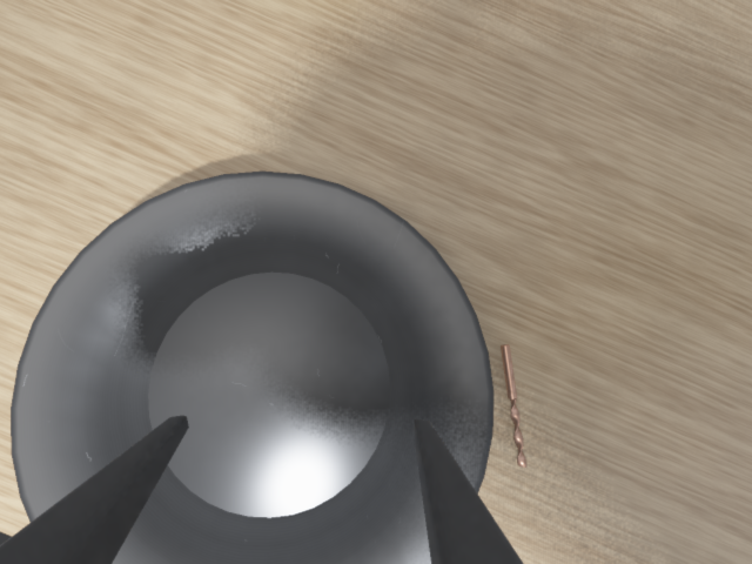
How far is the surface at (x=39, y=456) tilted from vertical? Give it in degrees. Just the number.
60
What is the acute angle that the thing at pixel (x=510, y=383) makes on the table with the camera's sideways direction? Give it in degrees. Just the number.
84
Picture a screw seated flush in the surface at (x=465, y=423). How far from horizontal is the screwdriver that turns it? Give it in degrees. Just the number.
60
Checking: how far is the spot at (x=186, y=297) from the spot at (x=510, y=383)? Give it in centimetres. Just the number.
16
